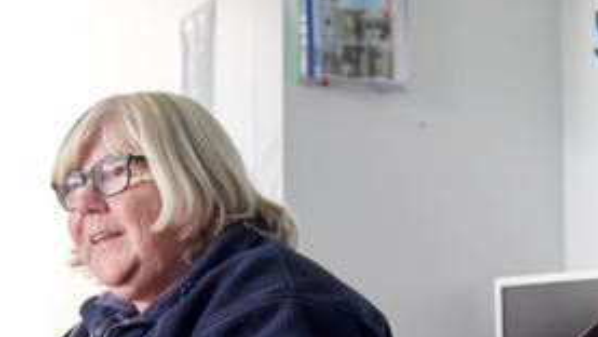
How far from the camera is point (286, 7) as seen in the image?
114 inches

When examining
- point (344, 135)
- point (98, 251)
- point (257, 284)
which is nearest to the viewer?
point (257, 284)

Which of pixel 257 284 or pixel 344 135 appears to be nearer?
pixel 257 284

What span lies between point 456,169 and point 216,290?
1.64 meters

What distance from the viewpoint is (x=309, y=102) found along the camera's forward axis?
2.85 meters

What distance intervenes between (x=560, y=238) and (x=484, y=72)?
501 millimetres

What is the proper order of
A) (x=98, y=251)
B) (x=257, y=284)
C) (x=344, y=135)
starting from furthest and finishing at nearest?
(x=344, y=135) → (x=98, y=251) → (x=257, y=284)

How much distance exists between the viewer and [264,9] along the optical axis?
299 cm

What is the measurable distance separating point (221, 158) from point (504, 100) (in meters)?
1.57

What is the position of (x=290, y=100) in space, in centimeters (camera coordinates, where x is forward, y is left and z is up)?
(284, 2, 16)

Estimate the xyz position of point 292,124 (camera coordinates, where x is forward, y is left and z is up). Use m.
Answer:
(2.83, 0.01, 0.11)

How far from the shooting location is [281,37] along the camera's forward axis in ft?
9.45

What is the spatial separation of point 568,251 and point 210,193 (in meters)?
1.73

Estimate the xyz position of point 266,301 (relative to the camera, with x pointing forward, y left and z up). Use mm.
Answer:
(1367, 38, -157)

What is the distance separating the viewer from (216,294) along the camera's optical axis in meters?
1.45

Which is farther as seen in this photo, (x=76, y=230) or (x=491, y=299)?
(x=491, y=299)

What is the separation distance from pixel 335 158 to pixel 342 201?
0.11 m

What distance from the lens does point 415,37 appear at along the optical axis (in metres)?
2.97

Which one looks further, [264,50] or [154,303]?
[264,50]

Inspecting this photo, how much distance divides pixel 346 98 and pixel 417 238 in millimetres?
402

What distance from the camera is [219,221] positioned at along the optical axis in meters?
1.62

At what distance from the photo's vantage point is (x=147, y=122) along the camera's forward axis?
1.65 meters

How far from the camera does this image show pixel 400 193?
9.62 feet
